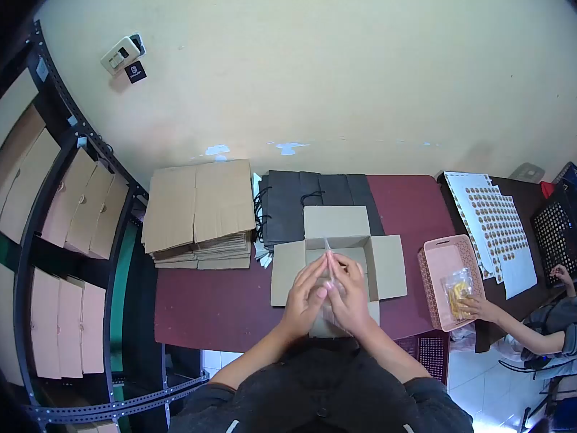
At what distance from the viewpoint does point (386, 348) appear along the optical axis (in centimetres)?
30.8

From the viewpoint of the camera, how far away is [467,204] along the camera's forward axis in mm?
736

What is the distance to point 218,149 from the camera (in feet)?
2.436

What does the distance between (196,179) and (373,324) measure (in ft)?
2.310

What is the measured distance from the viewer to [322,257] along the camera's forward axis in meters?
0.392

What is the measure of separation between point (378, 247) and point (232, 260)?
0.473m

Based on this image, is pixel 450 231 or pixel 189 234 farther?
pixel 450 231

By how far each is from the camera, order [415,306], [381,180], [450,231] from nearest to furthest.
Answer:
[415,306], [450,231], [381,180]

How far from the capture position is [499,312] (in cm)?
39.3

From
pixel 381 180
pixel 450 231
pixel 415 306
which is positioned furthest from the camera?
pixel 381 180

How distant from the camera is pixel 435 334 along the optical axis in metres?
1.015

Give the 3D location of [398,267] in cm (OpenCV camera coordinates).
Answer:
(32.5, 15.3, 58.7)

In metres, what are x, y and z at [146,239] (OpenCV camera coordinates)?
(-0.492, 0.076, 0.648)

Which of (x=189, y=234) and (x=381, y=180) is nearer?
(x=189, y=234)

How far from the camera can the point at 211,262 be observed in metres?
0.724

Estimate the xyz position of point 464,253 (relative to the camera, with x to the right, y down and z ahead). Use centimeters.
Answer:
(67.5, 14.2, 64.8)

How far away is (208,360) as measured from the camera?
1.205m

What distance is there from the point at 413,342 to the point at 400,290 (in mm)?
929

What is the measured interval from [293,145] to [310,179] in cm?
17.6

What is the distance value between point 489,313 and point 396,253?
39.6 cm

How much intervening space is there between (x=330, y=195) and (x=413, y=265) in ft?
1.320

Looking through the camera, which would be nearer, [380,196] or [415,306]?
[415,306]

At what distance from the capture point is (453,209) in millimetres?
755
